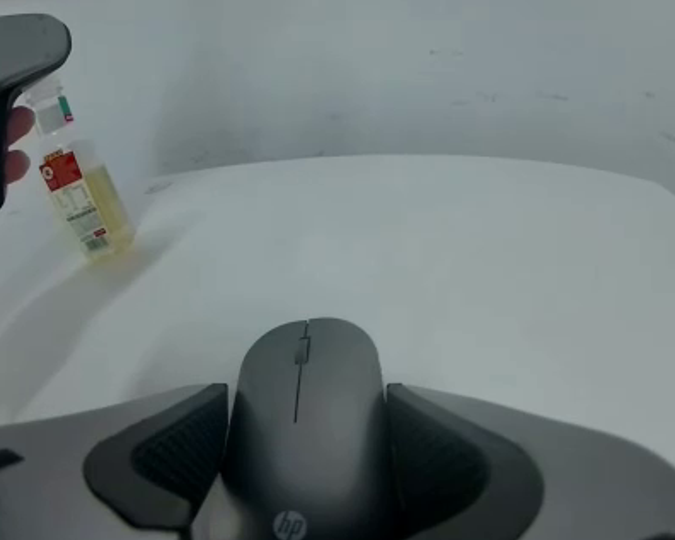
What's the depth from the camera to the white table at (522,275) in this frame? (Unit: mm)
203 mm.
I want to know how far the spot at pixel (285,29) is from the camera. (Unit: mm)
412 mm.
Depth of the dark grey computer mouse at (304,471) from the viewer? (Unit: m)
0.064 m.
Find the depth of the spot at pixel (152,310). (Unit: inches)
7.4 in.
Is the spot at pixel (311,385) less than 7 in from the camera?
Yes.
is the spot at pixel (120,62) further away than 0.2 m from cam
Yes.
